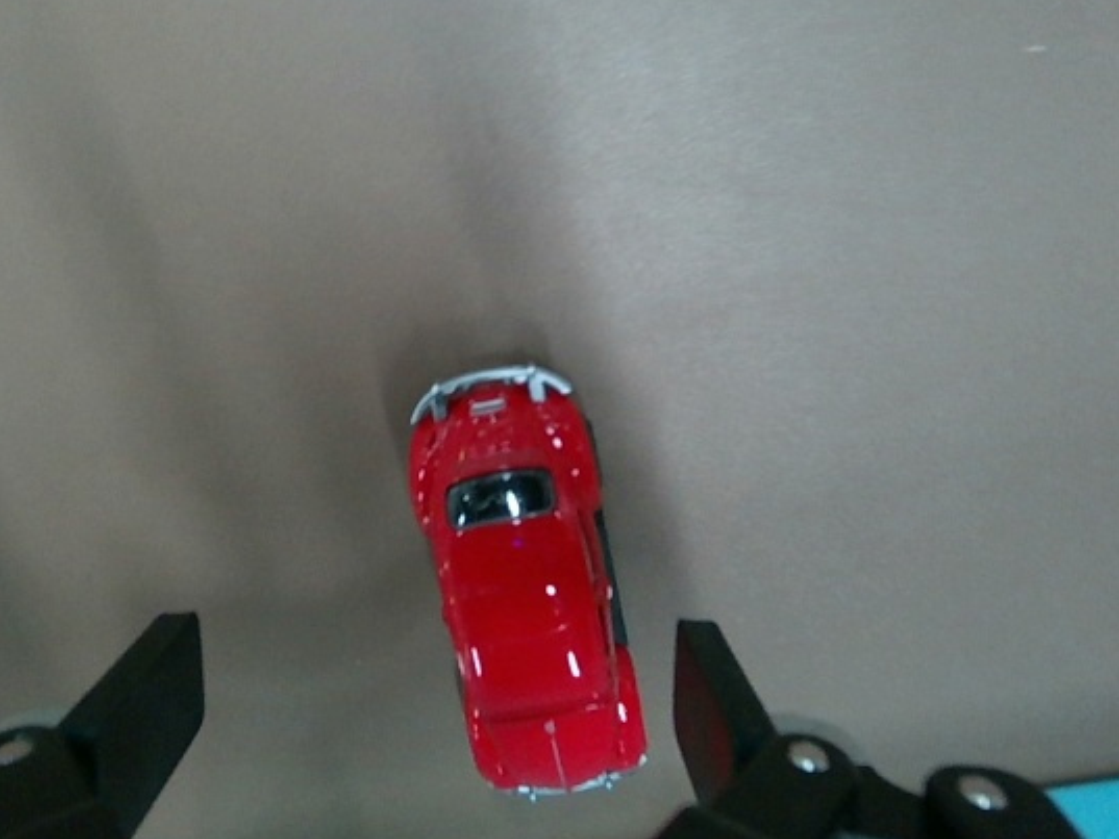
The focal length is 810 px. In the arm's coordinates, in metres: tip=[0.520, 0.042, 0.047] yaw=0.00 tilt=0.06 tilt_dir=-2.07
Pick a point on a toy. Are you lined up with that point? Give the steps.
Toy: pixel (505, 473)
Going straight down, the gripper lands at: (450, 612)
Error right in the picture ≈ 0.013 m
Error up in the picture ≈ 0.030 m
Picture right, in the arm's axes = (cos(yaw), sin(yaw)) = (cos(0.00), sin(0.00)) = (1.000, 0.000)
Picture up, in the arm's axes = (-sin(yaw), cos(yaw)) = (0.000, 1.000)
Move = error right · picture right + error up · picture up = 0.013 · (1.000, 0.000) + 0.030 · (0.000, 1.000) = (0.013, 0.030) m
Goal = tip + move = (0.520, 0.042) + (0.013, 0.030) = (0.533, 0.072) m
Distance to move = √(0.013² + 0.030²) = 0.033 m
Lined up (within 0.02 m)? 0.033 ≥ 0.02, so no
